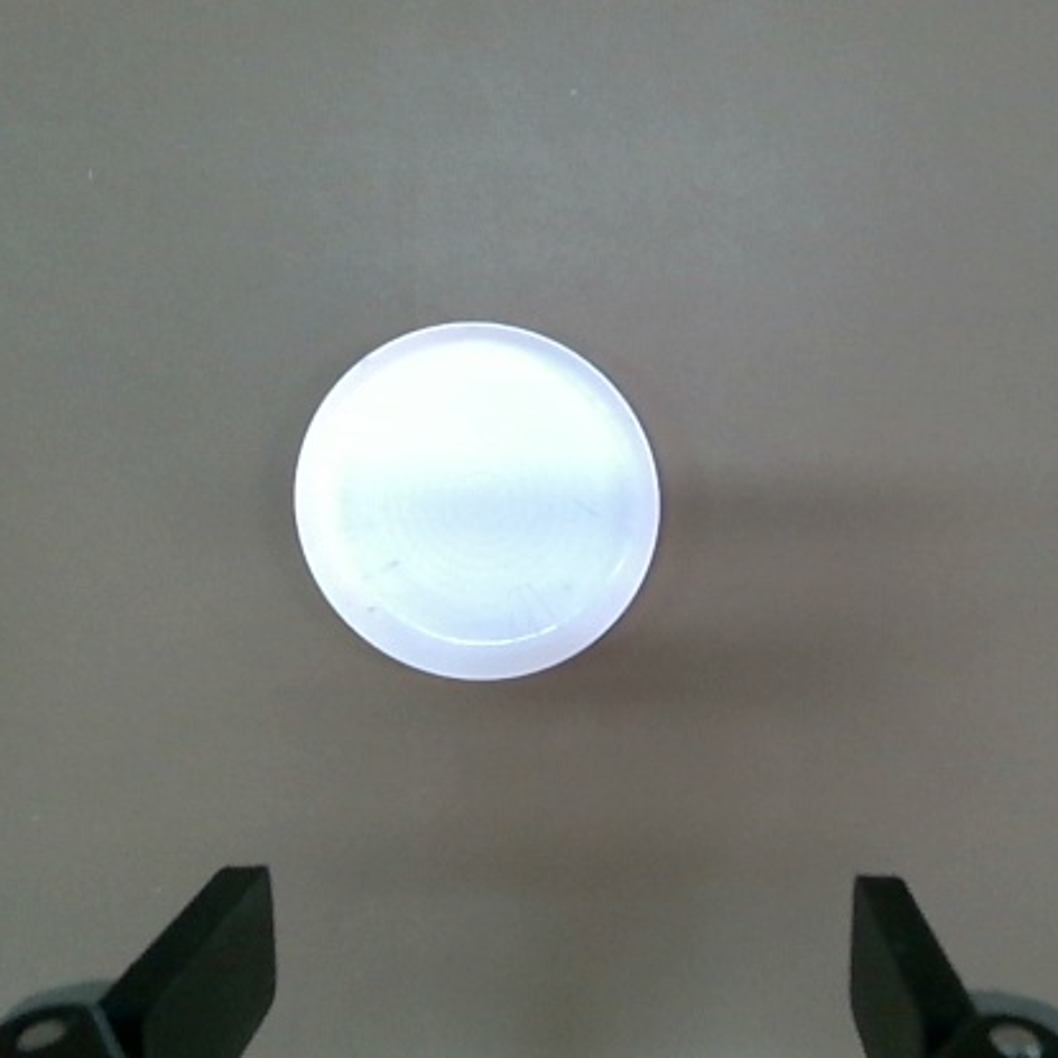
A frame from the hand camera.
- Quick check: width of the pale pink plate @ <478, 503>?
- 18.6 centimetres.
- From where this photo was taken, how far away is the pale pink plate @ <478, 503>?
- 51.1 centimetres.
